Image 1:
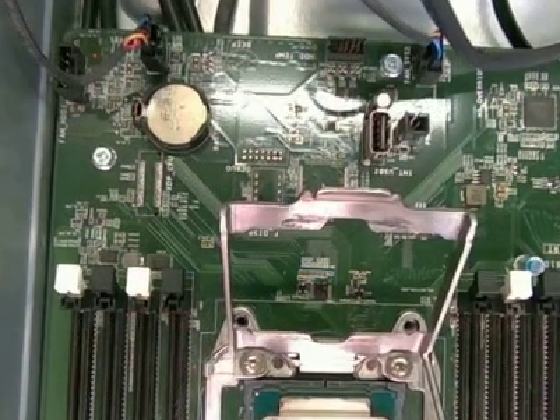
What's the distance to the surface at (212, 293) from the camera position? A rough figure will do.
The surface at (212, 293) appears at a camera distance of 180 mm.
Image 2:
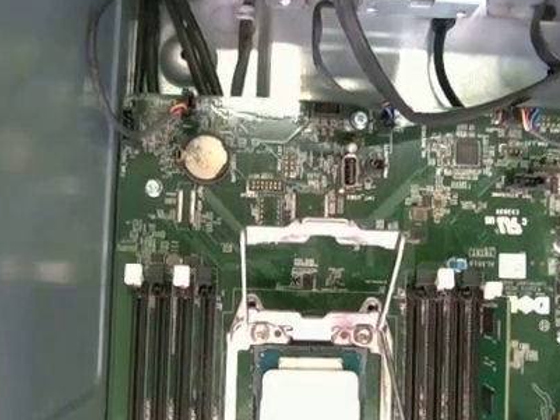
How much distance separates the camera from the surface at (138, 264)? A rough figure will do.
Relative to the camera, the surface at (138, 264) sits at a depth of 236 mm.
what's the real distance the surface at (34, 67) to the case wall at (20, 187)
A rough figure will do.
The estimated distance from the case wall at (20, 187) to the surface at (34, 67) is 35 mm.
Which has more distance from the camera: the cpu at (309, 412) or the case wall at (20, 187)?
Of the case wall at (20, 187) and the cpu at (309, 412), the one with the larger depth is the cpu.
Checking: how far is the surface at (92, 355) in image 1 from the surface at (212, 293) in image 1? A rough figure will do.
The distance from the surface at (92, 355) in image 1 to the surface at (212, 293) in image 1 is 42 mm.
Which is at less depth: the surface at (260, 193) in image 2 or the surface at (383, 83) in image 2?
Between the surface at (383, 83) in image 2 and the surface at (260, 193) in image 2, the nearer to the camera turns out to be the surface at (383, 83) in image 2.
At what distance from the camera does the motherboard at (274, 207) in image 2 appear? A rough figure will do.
The distance from the camera to the motherboard at (274, 207) in image 2 comes out to 258 mm.
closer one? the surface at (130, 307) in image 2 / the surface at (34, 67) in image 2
For the surface at (130, 307) in image 2 versus the surface at (34, 67) in image 2, closer to the camera is the surface at (34, 67) in image 2.
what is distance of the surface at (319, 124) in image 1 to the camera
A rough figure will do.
The distance between the lens and the surface at (319, 124) in image 1 is 188 mm.
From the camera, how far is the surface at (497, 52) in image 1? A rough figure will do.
The range from the camera to the surface at (497, 52) in image 1 is 182 mm.
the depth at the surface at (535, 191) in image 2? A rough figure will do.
Relative to the camera, the surface at (535, 191) in image 2 sits at a depth of 261 mm.
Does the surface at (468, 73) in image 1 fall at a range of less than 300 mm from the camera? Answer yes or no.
Yes
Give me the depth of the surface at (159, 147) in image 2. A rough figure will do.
The surface at (159, 147) in image 2 appears at a camera distance of 261 mm.
